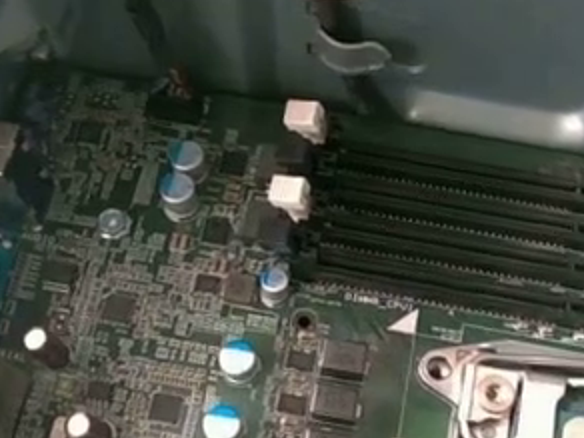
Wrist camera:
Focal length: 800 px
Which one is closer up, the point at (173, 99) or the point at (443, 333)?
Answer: The point at (443, 333)
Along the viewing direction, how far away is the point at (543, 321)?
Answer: 181 millimetres
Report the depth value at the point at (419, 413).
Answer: 173 millimetres
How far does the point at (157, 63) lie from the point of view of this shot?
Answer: 186 millimetres
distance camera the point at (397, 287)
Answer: 185 millimetres
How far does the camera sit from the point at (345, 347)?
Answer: 173 millimetres
